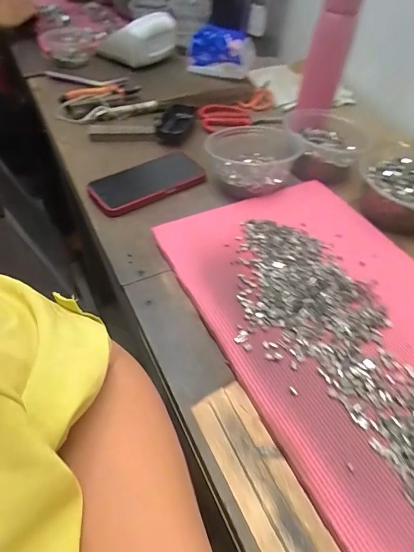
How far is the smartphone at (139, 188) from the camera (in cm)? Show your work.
Edge pixels: (94, 203), (199, 165)
True size parallel to the image plane ≈ 16.7 cm
Apparent size = √((199 − 94)² + (203 − 165)²) = 112 px
Focal length ≈ 350 px
Depth = focal length × true size / apparent size = 350 × 16.7 / 112 = 52.2 cm
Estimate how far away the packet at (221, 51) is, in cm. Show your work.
Edge pixels: (187, 52), (255, 52)
True size parallel to the image plane ≈ 15.5 cm
Apparent size = 255 − 187 = 68 px
Depth = focal length × true size / apparent size = 350 × 15.5 / 68 = 79.8 cm
